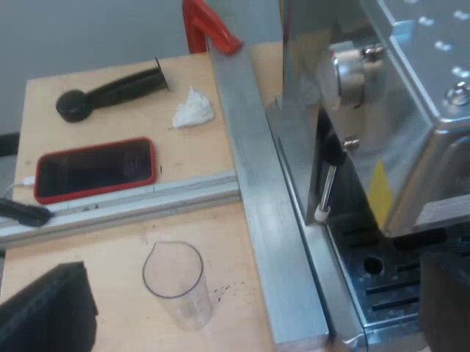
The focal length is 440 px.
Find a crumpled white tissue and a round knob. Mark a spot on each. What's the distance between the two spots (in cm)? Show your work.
Crumpled white tissue: pixel (192, 110), depth ~ 60.1 cm
Round knob: pixel (350, 77), depth ~ 25.0 cm
Offset across the image ~ 13.3 cm
Depth offset = 60.1 - 25.0 = 35.1 cm
Straight-line distance = sqrt(offset across the image**2 + depth offset**2) = sqrt(13.3**2 + 35.1**2) = 37.5 cm
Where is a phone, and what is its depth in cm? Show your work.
Pixel: (95, 169)
Edge pixels: (33, 181), (156, 159)
Size in pixels = sqrt((156 - 33)**2 + (181 - 159)**2) = 125 px
Real size ~ 15.4 cm
Depth = focal length * real size / size in pixels = 440 * 15.4 / 125 = 54.2 cm
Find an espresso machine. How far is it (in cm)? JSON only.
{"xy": [411, 125], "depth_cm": 20.6}
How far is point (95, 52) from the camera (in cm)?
120.1
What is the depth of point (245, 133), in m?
0.541
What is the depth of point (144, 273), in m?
0.378
